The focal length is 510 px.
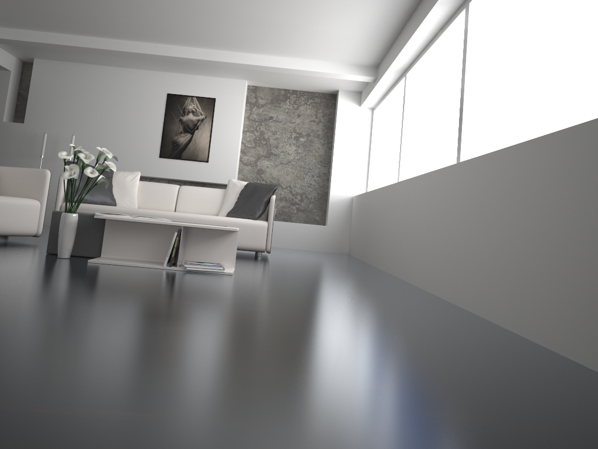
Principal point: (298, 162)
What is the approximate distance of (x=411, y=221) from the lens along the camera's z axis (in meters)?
4.27

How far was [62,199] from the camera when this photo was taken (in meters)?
5.27

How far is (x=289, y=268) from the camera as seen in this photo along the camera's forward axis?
14.7 feet

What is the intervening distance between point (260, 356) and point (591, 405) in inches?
35.1

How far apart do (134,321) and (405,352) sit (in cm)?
95

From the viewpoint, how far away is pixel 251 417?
3.40 ft

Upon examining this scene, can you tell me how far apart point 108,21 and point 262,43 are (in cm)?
180

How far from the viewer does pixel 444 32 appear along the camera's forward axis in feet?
15.1

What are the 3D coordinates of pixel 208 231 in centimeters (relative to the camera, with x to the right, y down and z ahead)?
(-67, 51, 380)

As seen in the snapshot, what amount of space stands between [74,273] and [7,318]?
122 centimetres

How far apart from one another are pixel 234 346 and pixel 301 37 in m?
4.77

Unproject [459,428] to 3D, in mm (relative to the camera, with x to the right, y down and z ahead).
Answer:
(338, 560, 1084)

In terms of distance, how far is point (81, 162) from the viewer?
3.66 meters

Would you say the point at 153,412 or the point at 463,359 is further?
the point at 463,359

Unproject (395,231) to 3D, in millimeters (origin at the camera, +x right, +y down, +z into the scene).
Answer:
(904, 640, 4808)

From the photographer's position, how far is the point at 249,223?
5.37 metres

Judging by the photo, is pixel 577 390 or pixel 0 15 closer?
pixel 577 390

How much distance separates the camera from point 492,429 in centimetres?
110

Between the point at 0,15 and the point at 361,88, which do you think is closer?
the point at 0,15

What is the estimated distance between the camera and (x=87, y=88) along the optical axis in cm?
786

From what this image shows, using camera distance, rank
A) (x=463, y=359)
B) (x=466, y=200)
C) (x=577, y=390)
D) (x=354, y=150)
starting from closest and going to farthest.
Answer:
(x=577, y=390)
(x=463, y=359)
(x=466, y=200)
(x=354, y=150)

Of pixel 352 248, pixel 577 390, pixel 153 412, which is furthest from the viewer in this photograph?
pixel 352 248

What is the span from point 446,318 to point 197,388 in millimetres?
1680
